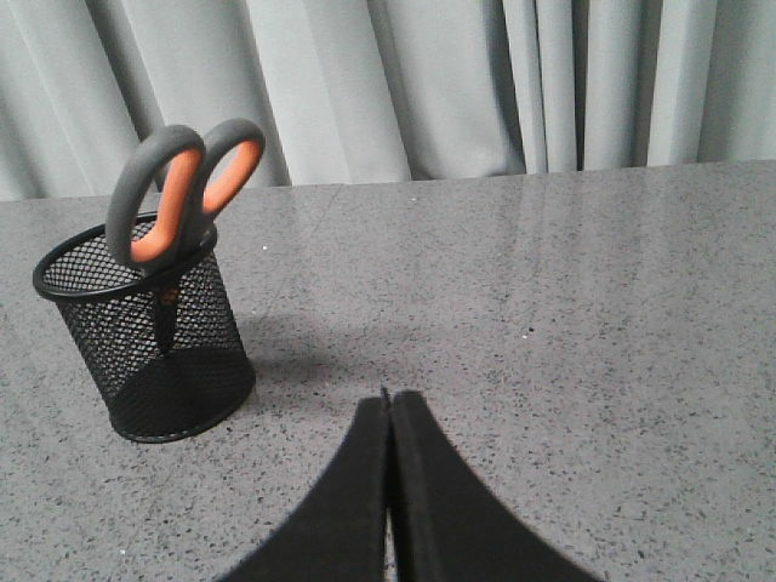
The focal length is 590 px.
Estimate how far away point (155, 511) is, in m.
0.28
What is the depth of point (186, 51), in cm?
56.9
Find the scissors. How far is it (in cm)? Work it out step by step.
Position in the image: (192, 200)
Endpoints: (120, 264), (221, 124)
Size in the image = √((221 - 120)² + (264 - 124)²) = 173 px
True size ≈ 7.0 cm
Depth = focal length · true size / size in the image = 590 · 7.0 / 173 = 23.9 cm
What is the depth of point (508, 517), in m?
0.07
